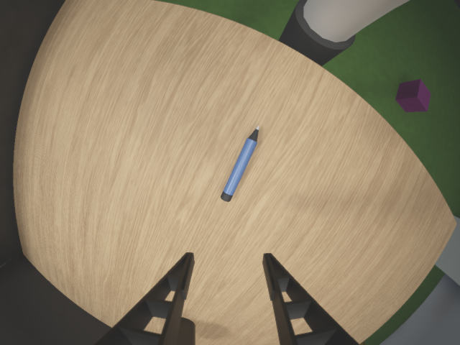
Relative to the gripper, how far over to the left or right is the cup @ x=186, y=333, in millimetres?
79 millimetres left
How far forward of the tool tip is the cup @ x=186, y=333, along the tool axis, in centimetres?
6.9 centimetres
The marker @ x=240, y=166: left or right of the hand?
right
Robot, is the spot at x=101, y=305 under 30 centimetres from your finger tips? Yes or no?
no
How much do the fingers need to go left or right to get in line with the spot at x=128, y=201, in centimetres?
14.2 centimetres left
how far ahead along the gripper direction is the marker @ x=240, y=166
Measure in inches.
4.1 inches
